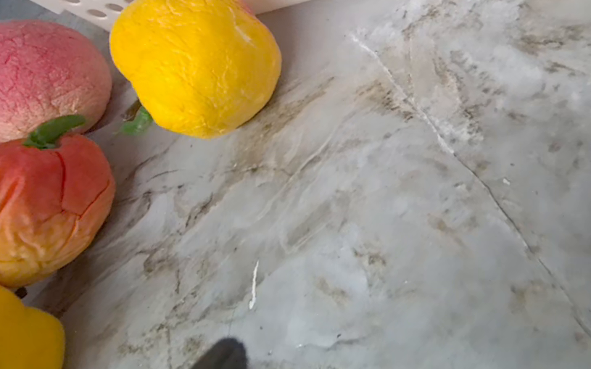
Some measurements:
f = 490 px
(1) Checking: how far is the surface at (231, 146) from my camera right now?
Solution: 274 mm
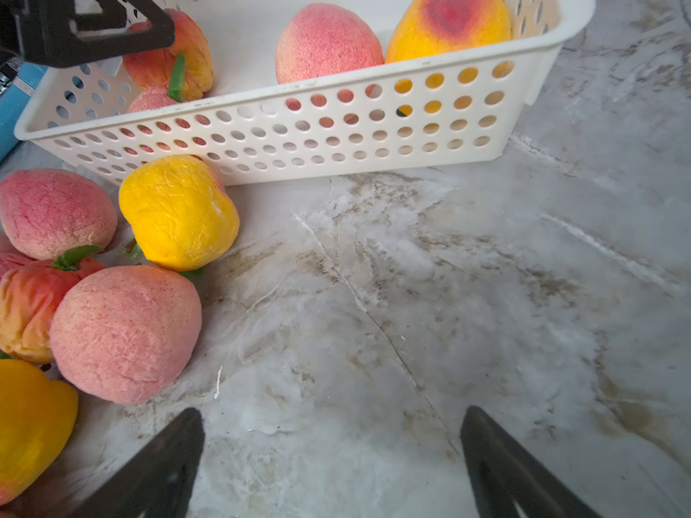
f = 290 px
(2) Checking: how far is the surface at (262, 295) from my camera right now?
Solution: 198 mm
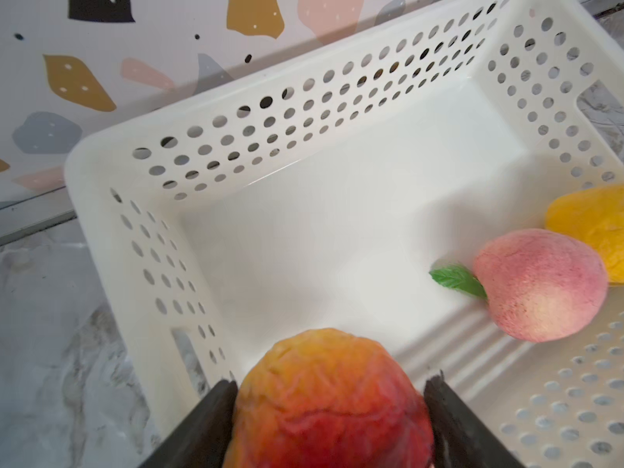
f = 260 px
(3) Checking: how far is the surface at (197, 37) from my camera right now?
Solution: 183 mm
